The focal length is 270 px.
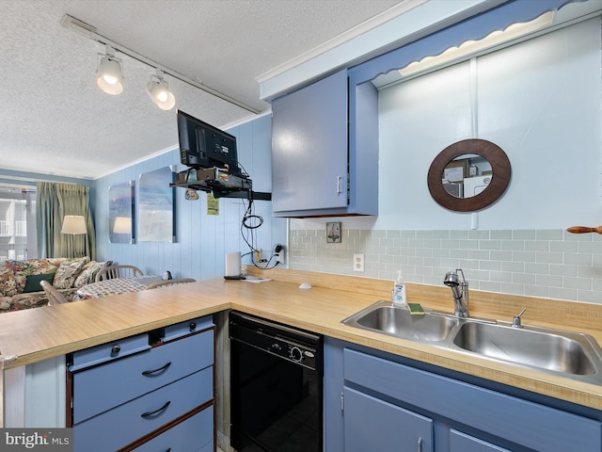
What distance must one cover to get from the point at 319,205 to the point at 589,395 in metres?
1.18

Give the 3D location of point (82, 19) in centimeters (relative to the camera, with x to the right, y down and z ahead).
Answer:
(-104, -98, 126)

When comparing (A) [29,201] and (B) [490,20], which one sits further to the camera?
(A) [29,201]

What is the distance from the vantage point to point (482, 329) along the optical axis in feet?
3.76

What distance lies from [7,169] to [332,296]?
564 cm

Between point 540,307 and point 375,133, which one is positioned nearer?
point 540,307

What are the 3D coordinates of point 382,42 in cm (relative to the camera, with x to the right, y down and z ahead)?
(39, -89, 129)

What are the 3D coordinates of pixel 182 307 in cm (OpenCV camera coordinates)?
(-61, 42, 138)

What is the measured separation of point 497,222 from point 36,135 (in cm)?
418

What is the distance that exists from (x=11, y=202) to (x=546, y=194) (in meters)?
6.60

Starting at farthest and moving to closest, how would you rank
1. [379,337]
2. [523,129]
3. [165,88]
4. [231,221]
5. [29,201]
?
[29,201] → [231,221] → [165,88] → [523,129] → [379,337]

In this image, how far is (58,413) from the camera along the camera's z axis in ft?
3.02

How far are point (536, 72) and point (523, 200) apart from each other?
1.85ft

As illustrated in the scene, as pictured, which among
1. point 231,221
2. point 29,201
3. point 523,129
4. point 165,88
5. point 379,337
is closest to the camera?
point 379,337

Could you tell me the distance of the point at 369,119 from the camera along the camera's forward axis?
154 centimetres

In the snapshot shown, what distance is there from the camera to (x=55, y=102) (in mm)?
2100

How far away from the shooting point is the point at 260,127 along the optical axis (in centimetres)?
235

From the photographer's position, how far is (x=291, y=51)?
1541 millimetres

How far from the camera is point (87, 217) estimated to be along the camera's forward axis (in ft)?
16.2

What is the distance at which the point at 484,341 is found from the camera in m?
1.14

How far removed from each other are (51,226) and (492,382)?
6.16 meters

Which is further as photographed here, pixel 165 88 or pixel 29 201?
pixel 29 201

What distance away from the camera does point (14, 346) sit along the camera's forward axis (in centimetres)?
90
